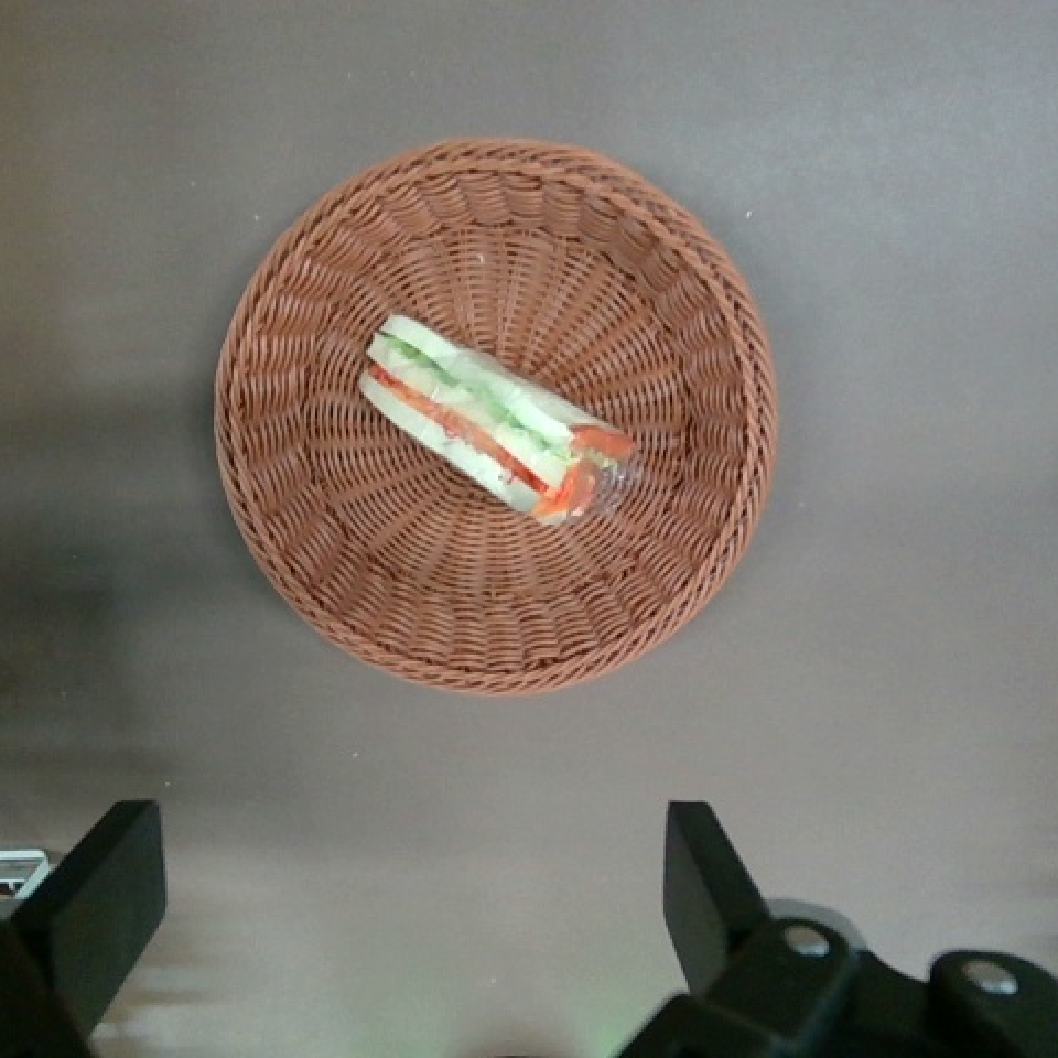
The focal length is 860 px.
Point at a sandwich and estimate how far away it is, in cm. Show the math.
Pixel: (499, 419)
Edge pixels: (458, 469), (514, 374)
Size in pixels = √((514 − 458)² + (469 − 374)²) = 110 px
Physical size ≈ 5.2 cm
Distance = focal length × physical size ÷ size in pixels = 860 × 5.2 ÷ 110 = 40.7 cm
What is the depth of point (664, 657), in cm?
54.4
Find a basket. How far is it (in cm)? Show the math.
Pixel: (281, 530)
Edge pixels: (214, 417), (776, 417)
Size in pixels = 776 − 214 = 562 px
Physical size ≈ 29.2 cm
Distance = focal length × physical size ÷ size in pixels = 860 × 29.2 ÷ 562 = 44.7 cm
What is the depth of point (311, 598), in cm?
48.3
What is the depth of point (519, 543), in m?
0.509
